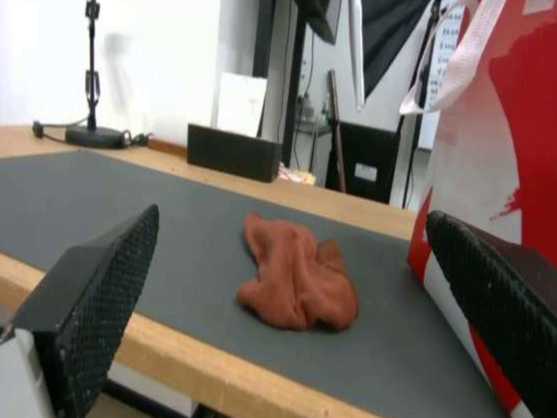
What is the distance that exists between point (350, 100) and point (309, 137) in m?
0.91

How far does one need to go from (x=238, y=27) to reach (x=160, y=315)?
0.88m

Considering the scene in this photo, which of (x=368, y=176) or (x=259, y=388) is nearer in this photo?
(x=259, y=388)

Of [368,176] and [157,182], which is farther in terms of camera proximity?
[368,176]

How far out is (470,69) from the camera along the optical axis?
0.26 meters

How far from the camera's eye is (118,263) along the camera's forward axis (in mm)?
90

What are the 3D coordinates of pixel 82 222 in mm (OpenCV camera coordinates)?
(-257, 13, 415)

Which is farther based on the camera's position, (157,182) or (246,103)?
(246,103)

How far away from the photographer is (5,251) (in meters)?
0.32

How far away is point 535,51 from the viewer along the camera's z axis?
10.17 inches

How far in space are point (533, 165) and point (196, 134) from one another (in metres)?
0.71

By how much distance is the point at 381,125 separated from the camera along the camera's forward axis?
8.913 ft

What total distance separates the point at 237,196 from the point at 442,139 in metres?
0.39

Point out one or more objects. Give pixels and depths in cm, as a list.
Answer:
- bag (537, 128): 25.2 cm
- towel (300, 279): 32.3 cm

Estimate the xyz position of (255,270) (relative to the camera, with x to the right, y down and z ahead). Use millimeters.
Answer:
(-28, 55, 393)

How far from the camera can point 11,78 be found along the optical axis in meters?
1.07

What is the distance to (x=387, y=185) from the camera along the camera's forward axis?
2693 mm

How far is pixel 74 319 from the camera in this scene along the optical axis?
0.233 ft
